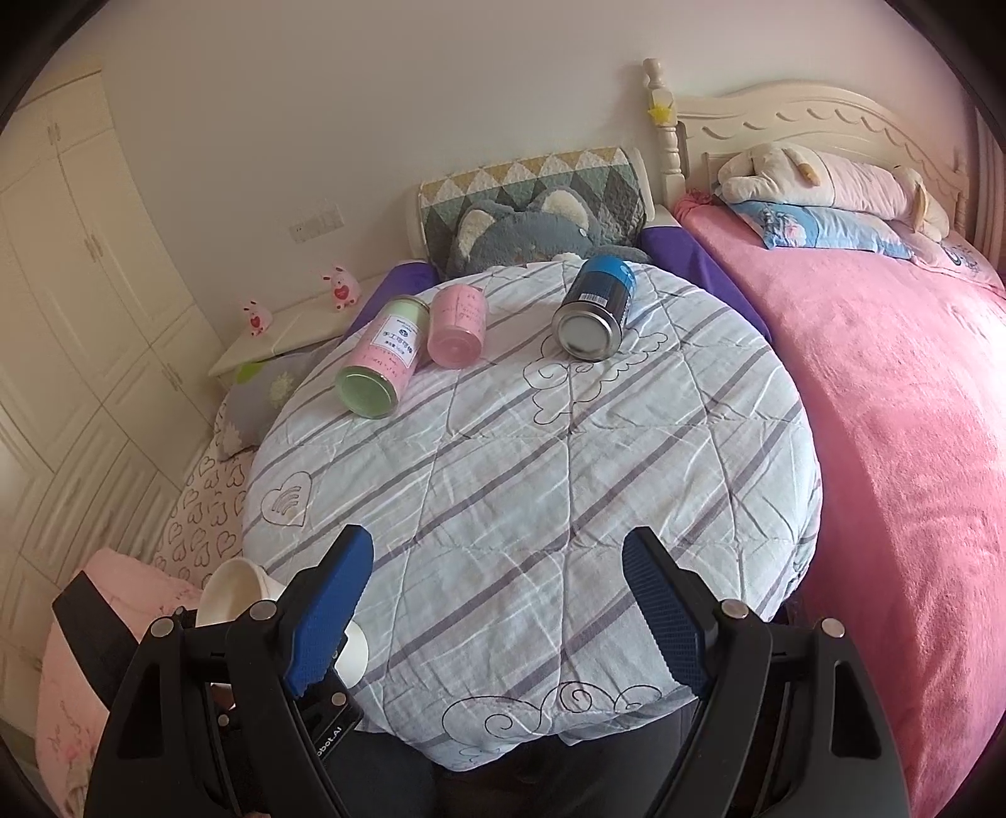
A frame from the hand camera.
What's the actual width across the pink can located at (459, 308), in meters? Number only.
0.053
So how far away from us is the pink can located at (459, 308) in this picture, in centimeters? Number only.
36.9
